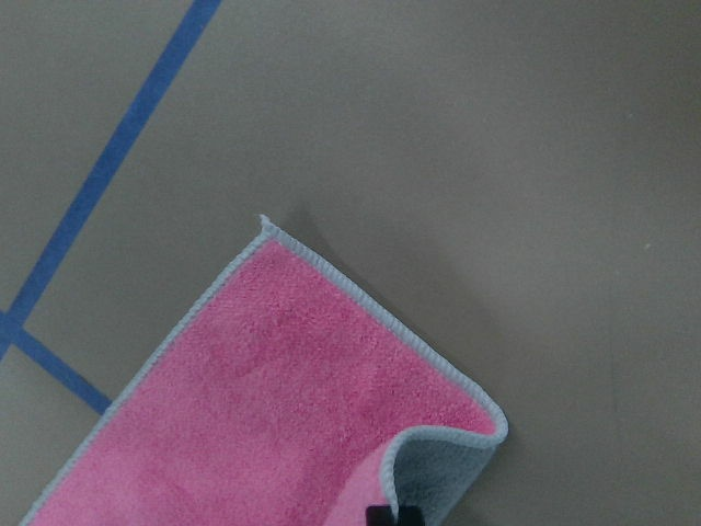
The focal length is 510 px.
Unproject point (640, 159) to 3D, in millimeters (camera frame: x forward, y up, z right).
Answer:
(196, 39, 112)

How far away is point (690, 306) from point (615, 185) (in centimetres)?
5.7

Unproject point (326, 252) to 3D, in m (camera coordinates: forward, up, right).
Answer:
(0.221, 0.004, -0.010)

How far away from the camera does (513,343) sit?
21.4 cm

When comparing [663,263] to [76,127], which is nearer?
[663,263]

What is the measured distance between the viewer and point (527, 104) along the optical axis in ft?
0.65

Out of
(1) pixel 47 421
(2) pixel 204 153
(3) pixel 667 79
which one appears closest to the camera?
(3) pixel 667 79

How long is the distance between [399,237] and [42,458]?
215 millimetres

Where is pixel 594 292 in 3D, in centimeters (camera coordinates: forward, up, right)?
(20.6, -1.3, 9.9)

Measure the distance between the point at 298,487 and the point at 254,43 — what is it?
0.653ft

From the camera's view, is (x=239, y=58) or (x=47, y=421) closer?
(x=239, y=58)

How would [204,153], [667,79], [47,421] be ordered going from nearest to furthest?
[667,79]
[204,153]
[47,421]

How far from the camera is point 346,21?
0.20 m

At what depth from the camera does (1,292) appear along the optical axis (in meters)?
0.25

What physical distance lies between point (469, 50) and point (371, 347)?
0.423 feet

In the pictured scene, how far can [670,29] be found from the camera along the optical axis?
0.614ft

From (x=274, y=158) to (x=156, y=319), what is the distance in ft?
0.31

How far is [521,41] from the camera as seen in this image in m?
0.20

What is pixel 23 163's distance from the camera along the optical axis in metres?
0.23

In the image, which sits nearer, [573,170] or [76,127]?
[573,170]

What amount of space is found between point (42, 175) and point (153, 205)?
0.06 metres

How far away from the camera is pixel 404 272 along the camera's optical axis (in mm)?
216

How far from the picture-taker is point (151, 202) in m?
0.23
